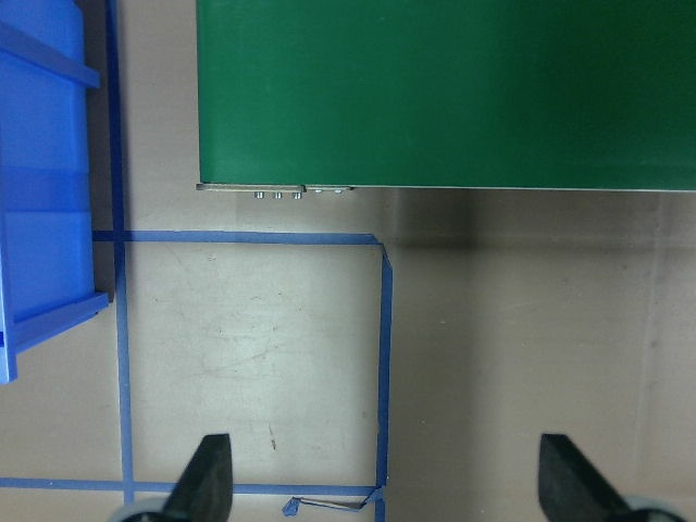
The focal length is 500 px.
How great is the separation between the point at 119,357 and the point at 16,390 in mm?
103

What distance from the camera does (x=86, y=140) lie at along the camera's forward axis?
0.432m

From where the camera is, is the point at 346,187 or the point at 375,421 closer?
the point at 346,187

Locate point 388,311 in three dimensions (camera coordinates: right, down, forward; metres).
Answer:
(0.034, 0.044, 0.456)

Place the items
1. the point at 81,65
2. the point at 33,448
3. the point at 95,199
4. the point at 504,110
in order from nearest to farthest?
the point at 504,110 < the point at 81,65 < the point at 95,199 < the point at 33,448

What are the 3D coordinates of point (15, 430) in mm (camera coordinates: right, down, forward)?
(-314, 157, 471)

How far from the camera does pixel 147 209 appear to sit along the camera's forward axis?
0.445 meters

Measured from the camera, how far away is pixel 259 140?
0.369 meters

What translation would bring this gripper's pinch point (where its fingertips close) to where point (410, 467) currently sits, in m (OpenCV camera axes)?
(0.044, 0.134, 0.314)

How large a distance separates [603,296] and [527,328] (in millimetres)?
73

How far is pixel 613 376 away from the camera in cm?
46.3

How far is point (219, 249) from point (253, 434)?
0.576ft

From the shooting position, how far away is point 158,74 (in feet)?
1.414

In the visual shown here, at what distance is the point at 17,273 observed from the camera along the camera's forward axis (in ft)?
1.124

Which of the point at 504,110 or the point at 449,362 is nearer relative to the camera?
the point at 504,110

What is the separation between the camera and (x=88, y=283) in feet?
1.440

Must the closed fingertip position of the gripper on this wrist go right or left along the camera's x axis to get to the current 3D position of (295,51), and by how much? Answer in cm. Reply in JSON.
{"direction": "left", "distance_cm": 5.2}

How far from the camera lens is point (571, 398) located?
18.35 inches

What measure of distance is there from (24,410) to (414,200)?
0.410m

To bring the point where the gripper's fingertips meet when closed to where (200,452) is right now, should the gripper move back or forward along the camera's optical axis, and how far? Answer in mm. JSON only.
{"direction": "back", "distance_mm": 29}

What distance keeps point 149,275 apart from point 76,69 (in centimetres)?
17.7

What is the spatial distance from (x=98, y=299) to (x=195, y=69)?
0.215 meters

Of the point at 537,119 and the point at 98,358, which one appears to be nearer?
the point at 537,119

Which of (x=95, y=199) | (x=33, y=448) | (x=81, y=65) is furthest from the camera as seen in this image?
(x=33, y=448)

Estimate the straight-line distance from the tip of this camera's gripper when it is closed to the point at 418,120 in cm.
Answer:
26.6

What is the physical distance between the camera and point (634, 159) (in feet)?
1.218

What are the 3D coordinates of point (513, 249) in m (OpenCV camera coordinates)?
(0.145, -0.012, 0.449)
